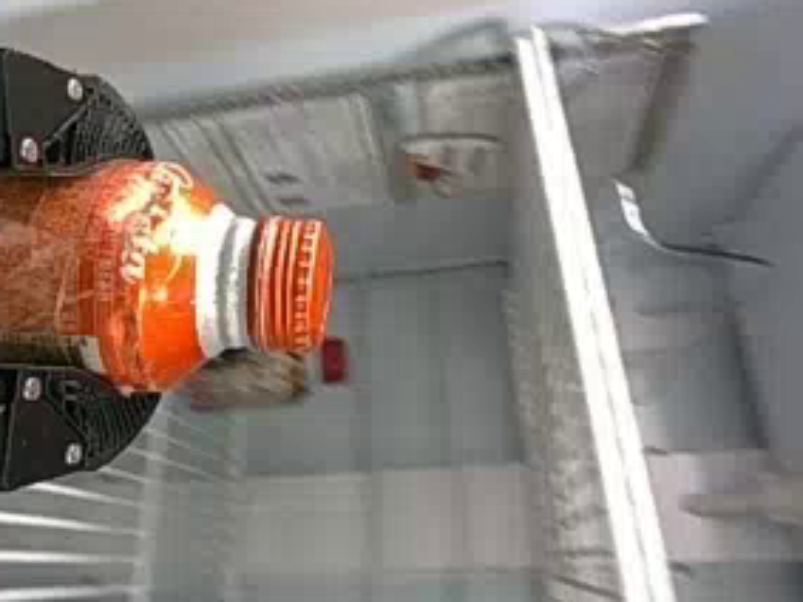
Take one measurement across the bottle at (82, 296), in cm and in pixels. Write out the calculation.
True size ≈ 4.5 cm
Endpoints: (82, 177), (82, 367)
Size in pixels = 367 - 177 = 190 px
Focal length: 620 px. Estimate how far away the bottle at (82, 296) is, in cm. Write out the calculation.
Depth = focal length · true size / size in pixels = 620 · 4.5 / 190 = 14.7 cm
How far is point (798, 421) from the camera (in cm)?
46.2
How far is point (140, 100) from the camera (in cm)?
39.8
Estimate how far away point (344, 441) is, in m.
0.593
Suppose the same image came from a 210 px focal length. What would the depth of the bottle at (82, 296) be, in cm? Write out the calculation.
Depth = focal length · true size / size in pixels = 210 · 4.5 / 190 = 5.0 cm
